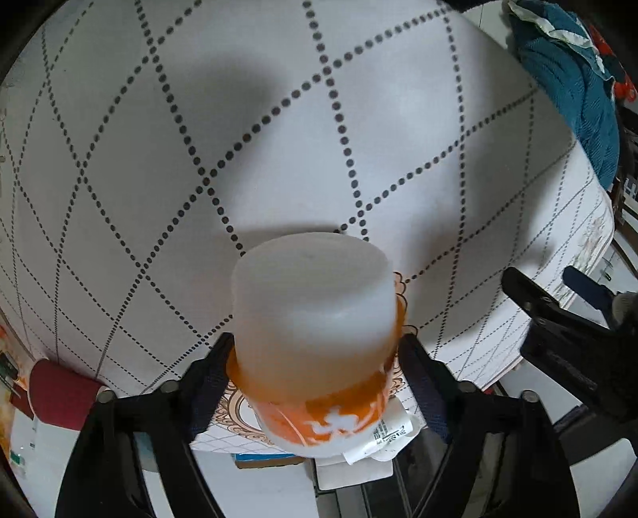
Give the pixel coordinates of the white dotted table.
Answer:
(279, 120)

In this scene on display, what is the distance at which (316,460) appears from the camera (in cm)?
83.9

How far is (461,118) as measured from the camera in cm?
11.0

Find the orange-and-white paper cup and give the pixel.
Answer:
(315, 339)

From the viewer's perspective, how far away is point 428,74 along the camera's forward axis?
93 millimetres

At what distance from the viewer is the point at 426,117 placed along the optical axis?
11.0cm
